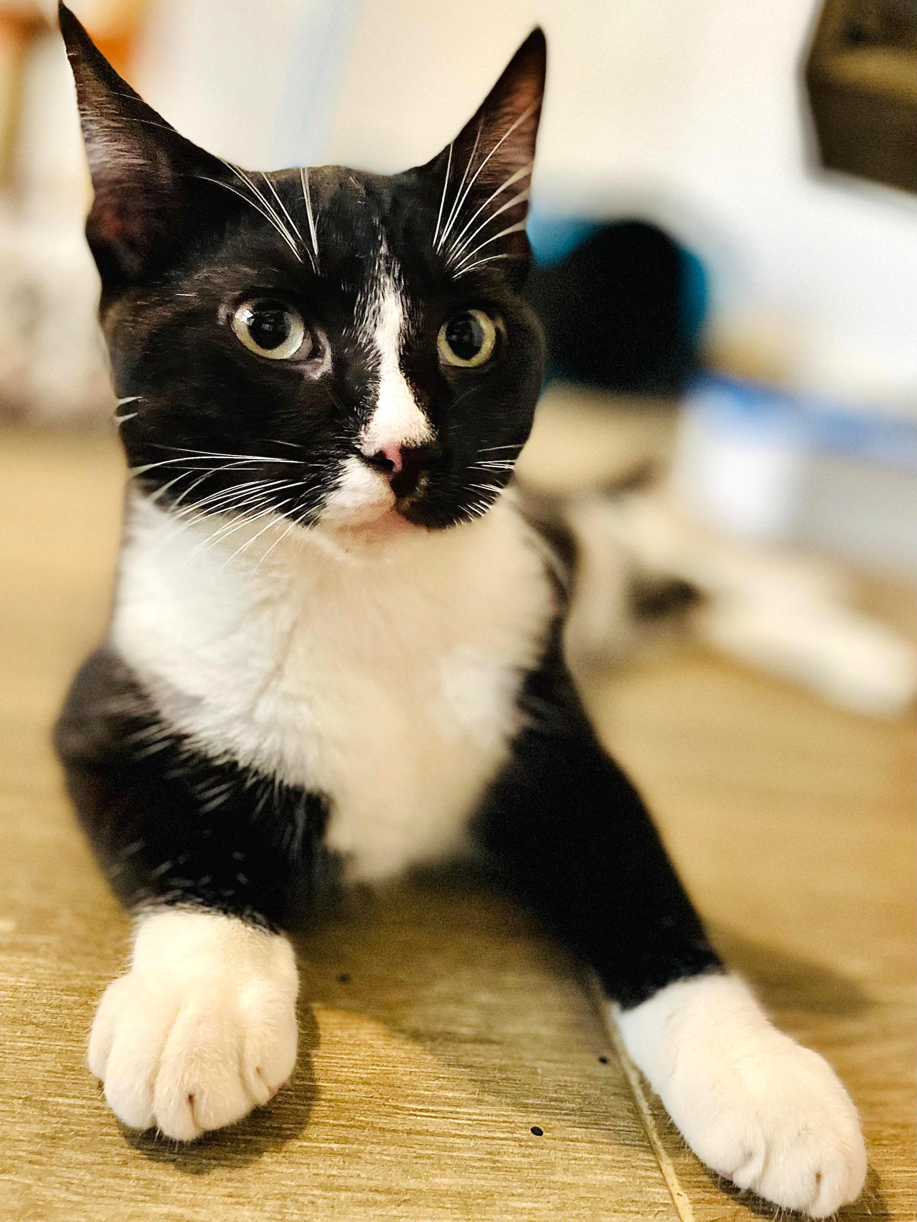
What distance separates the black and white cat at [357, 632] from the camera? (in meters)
0.249 meters
